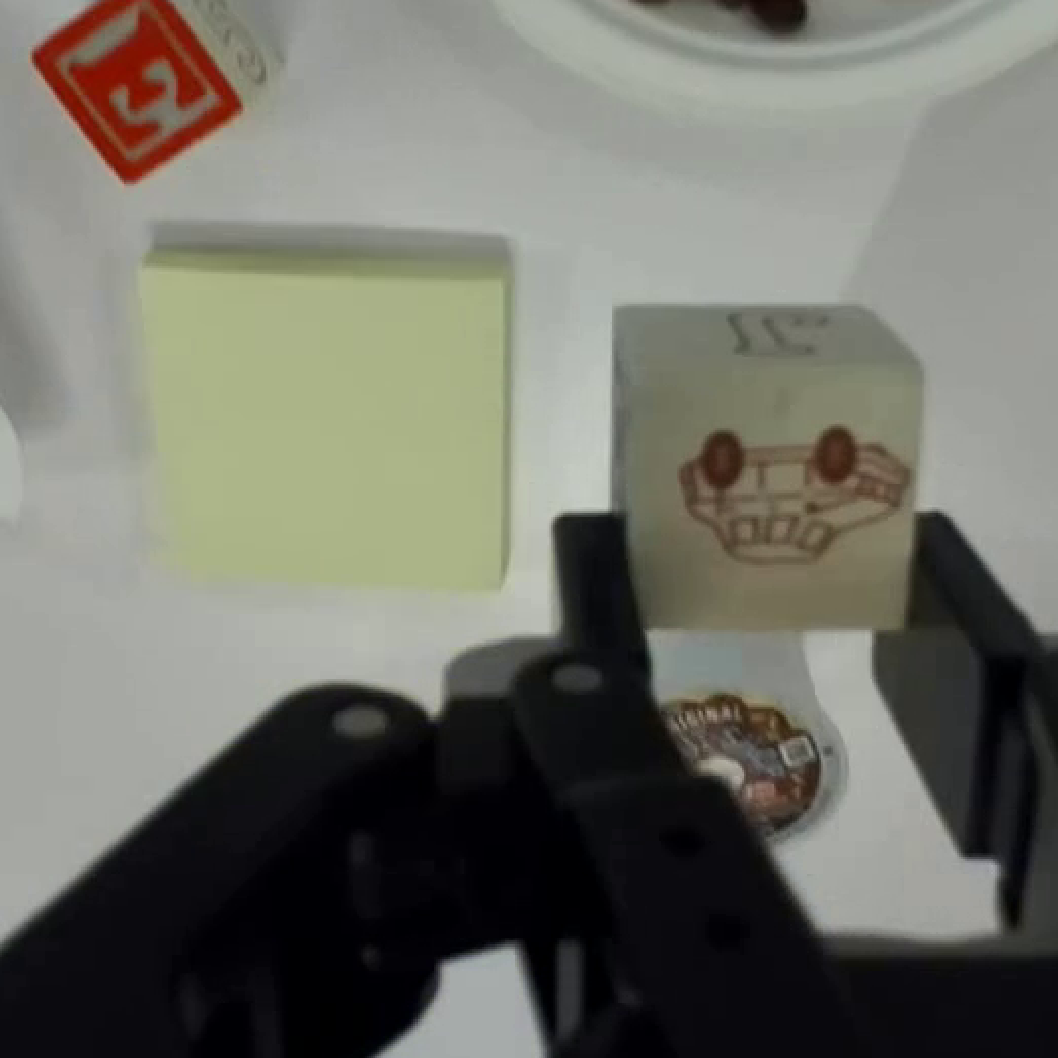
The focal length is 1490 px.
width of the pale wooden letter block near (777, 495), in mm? 32 mm
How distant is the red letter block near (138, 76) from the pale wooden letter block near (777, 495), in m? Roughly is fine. 0.16 m
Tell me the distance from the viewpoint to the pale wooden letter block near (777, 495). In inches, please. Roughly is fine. 6 in
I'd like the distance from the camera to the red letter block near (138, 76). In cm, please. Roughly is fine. 27 cm
